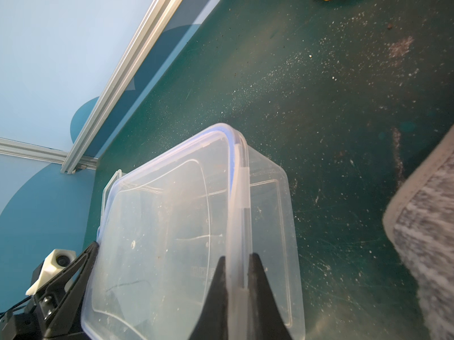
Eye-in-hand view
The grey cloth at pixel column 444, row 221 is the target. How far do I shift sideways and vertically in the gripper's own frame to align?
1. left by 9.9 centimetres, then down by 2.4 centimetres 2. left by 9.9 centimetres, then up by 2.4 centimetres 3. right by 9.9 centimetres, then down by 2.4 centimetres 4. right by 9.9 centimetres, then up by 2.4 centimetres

4

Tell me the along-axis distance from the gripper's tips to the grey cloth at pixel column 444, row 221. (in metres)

0.006 metres

